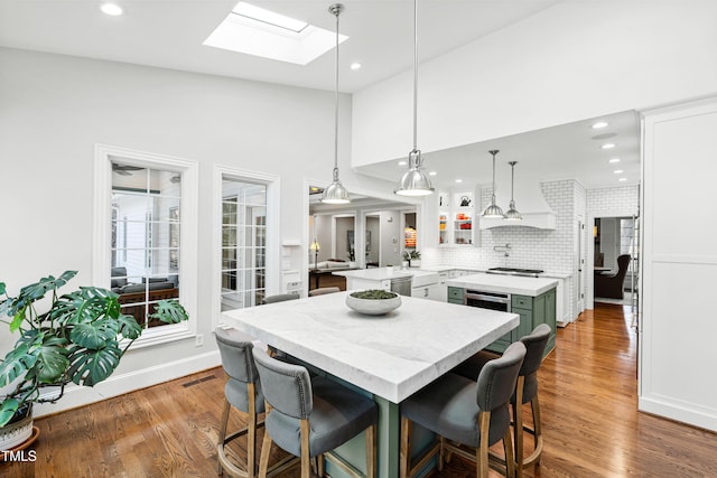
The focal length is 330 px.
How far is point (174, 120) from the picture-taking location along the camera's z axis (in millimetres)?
3467

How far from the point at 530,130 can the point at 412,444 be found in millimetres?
2930

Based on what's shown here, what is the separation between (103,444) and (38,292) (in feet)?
3.86

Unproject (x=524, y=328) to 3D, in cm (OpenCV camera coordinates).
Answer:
(193, 104, 388)

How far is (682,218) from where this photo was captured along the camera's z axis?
2.67 m

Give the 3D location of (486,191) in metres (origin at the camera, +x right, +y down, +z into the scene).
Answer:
(2.66, -0.98, 6.92)

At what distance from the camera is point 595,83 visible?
2.88 metres

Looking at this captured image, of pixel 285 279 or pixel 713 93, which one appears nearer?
pixel 713 93

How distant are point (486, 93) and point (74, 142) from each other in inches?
155

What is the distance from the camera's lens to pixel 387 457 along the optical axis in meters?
1.66

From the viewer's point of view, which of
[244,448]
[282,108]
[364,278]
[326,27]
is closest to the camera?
[244,448]

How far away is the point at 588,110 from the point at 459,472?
305 centimetres

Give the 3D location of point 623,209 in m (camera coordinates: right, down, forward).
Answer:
(5.20, -0.57, 6.55)

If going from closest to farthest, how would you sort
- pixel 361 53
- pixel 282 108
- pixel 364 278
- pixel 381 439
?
pixel 381 439
pixel 361 53
pixel 282 108
pixel 364 278

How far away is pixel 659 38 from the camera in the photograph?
2.60m

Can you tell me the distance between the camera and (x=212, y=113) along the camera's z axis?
3736mm

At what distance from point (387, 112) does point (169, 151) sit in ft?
8.94

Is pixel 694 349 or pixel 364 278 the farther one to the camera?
pixel 364 278

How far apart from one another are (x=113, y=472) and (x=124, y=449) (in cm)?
25

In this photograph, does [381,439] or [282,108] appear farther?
[282,108]

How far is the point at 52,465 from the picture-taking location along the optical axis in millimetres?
2188

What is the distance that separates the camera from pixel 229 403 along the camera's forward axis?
81.9 inches

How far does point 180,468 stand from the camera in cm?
215
